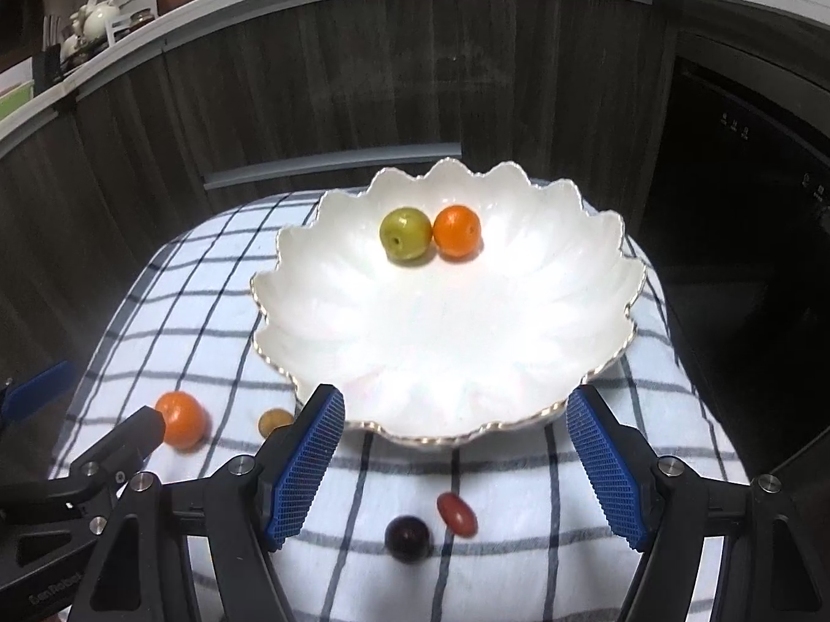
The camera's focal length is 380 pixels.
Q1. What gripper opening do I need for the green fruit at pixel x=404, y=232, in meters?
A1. It measures about 0.046 m.

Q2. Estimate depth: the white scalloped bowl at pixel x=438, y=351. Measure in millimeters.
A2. The white scalloped bowl at pixel x=438, y=351 sits about 273 mm away.

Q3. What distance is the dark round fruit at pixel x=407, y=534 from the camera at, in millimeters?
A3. It's about 165 mm away.

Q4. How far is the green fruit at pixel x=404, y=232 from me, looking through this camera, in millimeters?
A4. About 322 mm.

